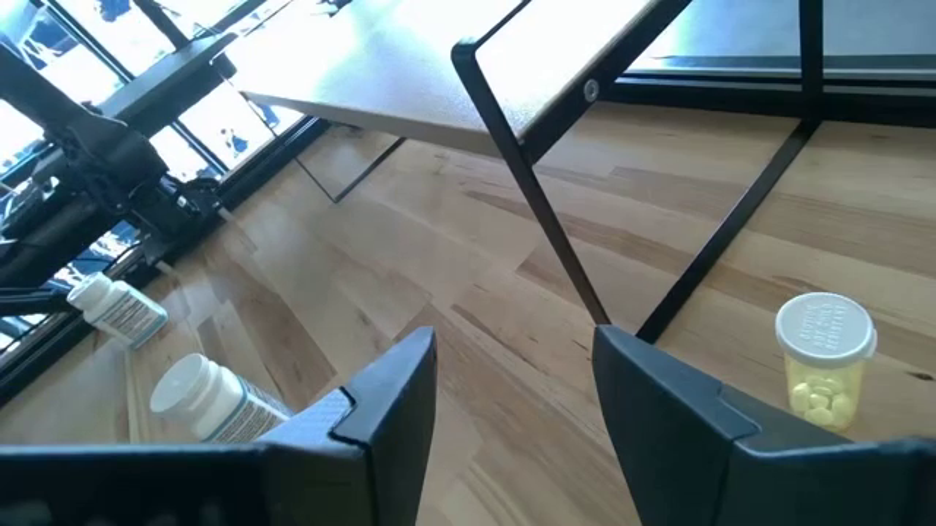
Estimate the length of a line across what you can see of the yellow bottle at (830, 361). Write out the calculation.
Real size ≈ 2.7 cm
Opposite edges: (780, 346), (862, 371)
Size in pixels = √((862 − 780)² + (371 − 346)²) = 86 px
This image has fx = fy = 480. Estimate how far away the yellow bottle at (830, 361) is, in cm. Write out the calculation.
Depth = focal length × real size / size in pixels = 480 × 2.7 / 86 = 15.1 cm
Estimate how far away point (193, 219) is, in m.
0.664
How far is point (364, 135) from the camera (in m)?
0.642
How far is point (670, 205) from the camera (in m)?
0.311
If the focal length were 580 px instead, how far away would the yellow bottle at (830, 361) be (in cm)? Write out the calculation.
Depth = focal length × real size / size in pixels = 580 × 2.7 / 86 = 18.2 cm
